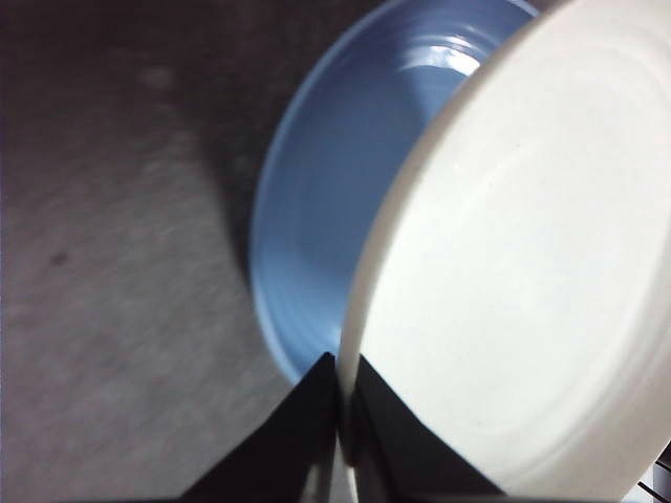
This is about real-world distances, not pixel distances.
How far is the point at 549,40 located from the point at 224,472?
12.3cm

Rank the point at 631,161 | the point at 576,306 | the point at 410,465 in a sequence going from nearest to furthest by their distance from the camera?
the point at 410,465 < the point at 631,161 < the point at 576,306

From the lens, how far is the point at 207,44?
173mm

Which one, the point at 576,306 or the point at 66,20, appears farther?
the point at 576,306

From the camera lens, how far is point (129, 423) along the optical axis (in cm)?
19.6

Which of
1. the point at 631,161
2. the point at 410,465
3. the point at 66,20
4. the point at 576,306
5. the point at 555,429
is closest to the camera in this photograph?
the point at 410,465

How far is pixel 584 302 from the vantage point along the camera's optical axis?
7.86 inches

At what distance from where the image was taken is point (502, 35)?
21.7 centimetres

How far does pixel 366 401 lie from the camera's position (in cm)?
9.5

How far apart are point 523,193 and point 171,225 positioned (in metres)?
0.128

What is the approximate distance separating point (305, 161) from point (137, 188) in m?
0.066

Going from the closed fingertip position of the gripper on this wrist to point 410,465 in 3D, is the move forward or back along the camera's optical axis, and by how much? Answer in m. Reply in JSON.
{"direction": "back", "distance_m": 0.049}

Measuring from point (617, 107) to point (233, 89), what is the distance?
134 millimetres

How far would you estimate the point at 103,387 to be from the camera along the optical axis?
0.186 metres

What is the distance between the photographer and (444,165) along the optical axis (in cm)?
12.7

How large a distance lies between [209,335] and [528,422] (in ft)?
0.468

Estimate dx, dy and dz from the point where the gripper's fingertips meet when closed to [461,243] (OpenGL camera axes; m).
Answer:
(0.035, 0.032, -0.023)

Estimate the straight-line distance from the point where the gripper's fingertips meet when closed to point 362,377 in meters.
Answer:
0.018

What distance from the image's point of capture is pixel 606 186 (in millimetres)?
176

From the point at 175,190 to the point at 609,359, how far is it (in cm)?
20.7

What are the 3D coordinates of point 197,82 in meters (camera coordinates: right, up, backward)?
(-0.053, 0.062, -0.175)

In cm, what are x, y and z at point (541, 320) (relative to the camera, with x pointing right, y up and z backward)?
(7.7, -2.7, -18.6)

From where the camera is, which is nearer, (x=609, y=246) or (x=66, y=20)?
(x=66, y=20)

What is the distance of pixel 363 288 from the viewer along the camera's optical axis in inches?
3.98

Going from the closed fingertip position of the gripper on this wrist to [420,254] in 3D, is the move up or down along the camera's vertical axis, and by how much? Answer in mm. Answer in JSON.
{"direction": "up", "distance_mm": 29}

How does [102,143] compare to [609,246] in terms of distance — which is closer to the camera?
[102,143]

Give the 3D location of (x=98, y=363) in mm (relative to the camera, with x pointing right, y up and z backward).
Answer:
(-94, -43, -183)
